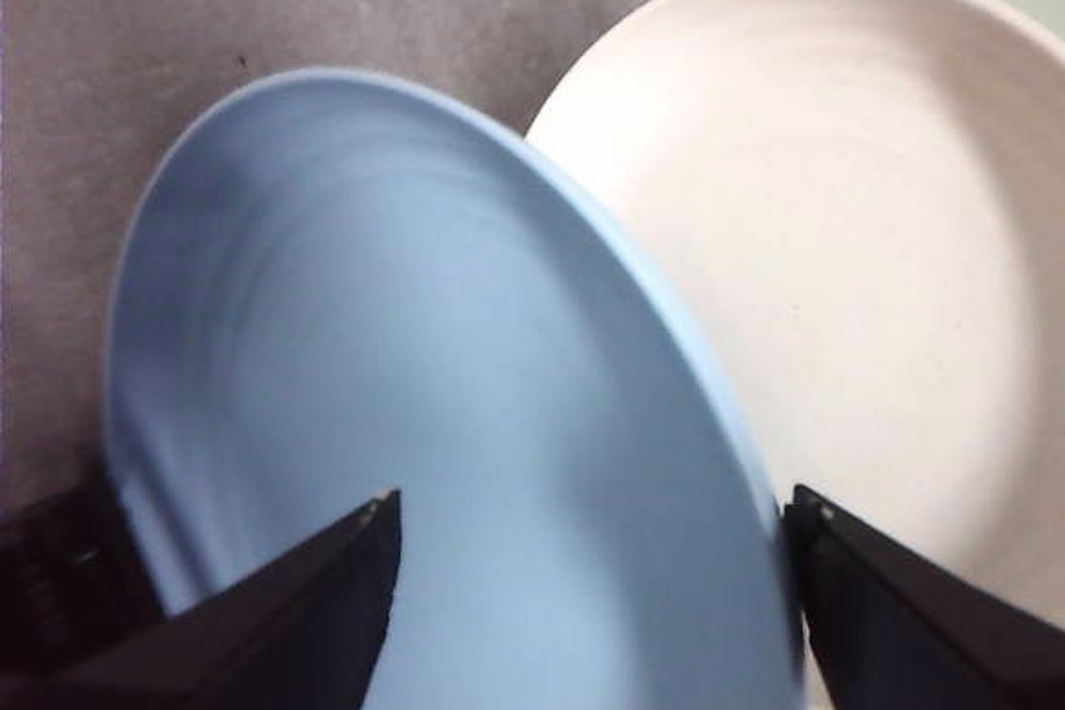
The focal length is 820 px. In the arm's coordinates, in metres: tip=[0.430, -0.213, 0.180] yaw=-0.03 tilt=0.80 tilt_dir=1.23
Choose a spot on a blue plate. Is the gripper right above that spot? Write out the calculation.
Blue plate: pixel (457, 459)
Going straight down, the gripper lands at: (521, 564)
Offset right in the picture ≈ -0.015 m
Offset up in the picture ≈ 0.024 m
Picture right, in the arm's axes = (cos(yaw), sin(yaw)) = (cos(-0.03), sin(-0.03)) = (1.000, -0.030)
Picture up, in the arm's axes = (-sin(yaw), cos(yaw)) = (0.030, 1.000)
Move = offset right · picture right + offset up · picture up = -0.015 · (1.000, -0.030) + 0.024 · (0.030, 1.000) = (-0.014, 0.024) m
Target = tip + move = (0.430, -0.213) + (-0.014, 0.024) = (0.416, -0.189) m
Length of the move = √((-0.014)² + 0.024²) = 0.028 m
Lined up (within 0.02 m)? 0.028 ≥ 0.02, so no
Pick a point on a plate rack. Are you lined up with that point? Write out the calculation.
Plate rack: pixel (55, 576)
Going straight down, the gripper lands at: (521, 564)
Offset right in the picture ≈ -0.113 m
Offset up in the picture ≈ 0.005 m
Picture right, in the arm's axes = (cos(yaw), sin(yaw)) = (cos(-0.03), sin(-0.03)) = (1.000, -0.030)
Picture up, in the arm's axes = (-sin(yaw), cos(yaw)) = (0.030, 1.000)
Move = offset right · picture right + offset up · picture up = -0.113 · (1.000, -0.030) + 0.005 · (0.030, 1.000) = (-0.113, 0.008) m
Target = tip + move = (0.430, -0.213) + (-0.113, 0.008) = (0.317, -0.205) m
Length of the move = √((-0.113)² + 0.008²) = 0.113 m
Lined up (within 0.02 m)? 0.113 ≥ 0.02, so no
